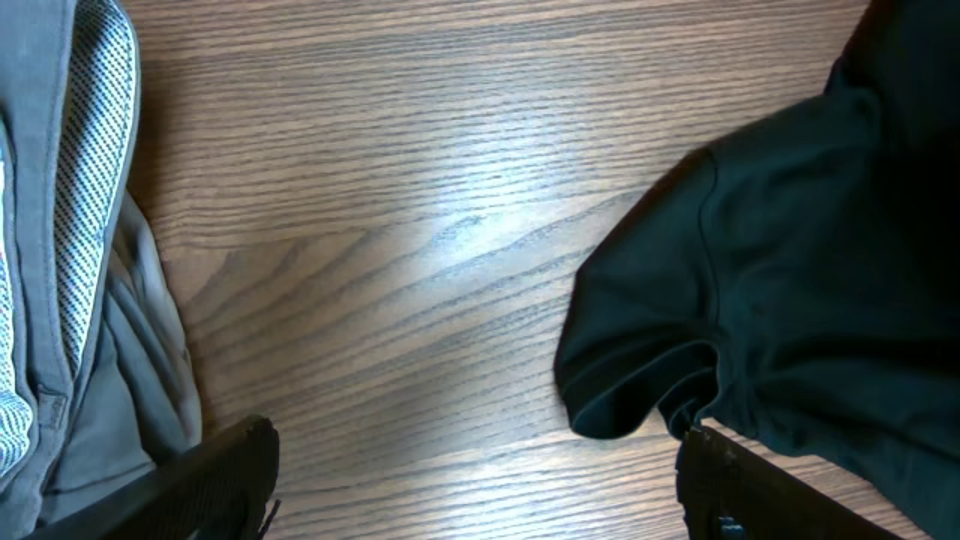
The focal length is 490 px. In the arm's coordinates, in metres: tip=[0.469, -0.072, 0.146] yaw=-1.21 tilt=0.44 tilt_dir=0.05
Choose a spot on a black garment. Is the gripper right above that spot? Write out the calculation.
Black garment: at (765, 315)
Where the gripper would land: (435, 325)
Gap right in the picture ≈ 0.180 m
Gap up in the picture ≈ 0.005 m
Picture right, in the arm's axes = (cos(yaw), sin(yaw)) = (cos(-1.21), sin(-1.21)) = (0.353, -0.936)
Picture up, in the arm's axes = (-sin(yaw), cos(yaw)) = (0.936, 0.353)
Move = gap right · picture right + gap up · picture up = 0.180 · (0.353, -0.936) + 0.005 · (0.936, 0.353) = (0.068, -0.167) m
Target = tip + move = (0.469, -0.072) + (0.068, -0.167) = (0.537, -0.239) m
Distance to move = √(0.068² + (-0.167)²) = 0.180 m
Lined up (within 0.02 m)? 0.180 ≥ 0.02, so no
